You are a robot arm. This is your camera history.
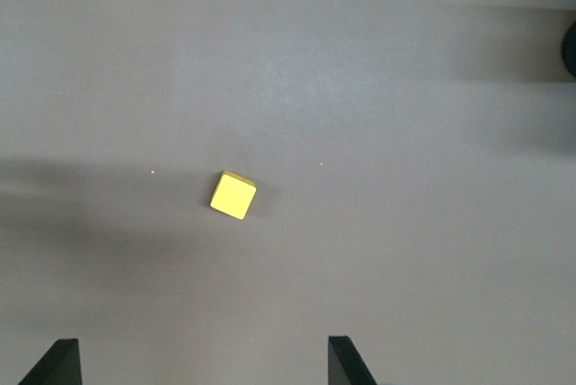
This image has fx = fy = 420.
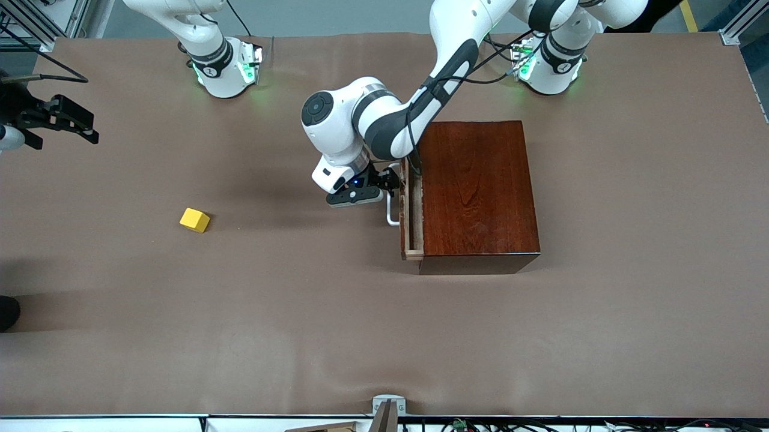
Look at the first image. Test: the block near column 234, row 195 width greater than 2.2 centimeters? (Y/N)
Y
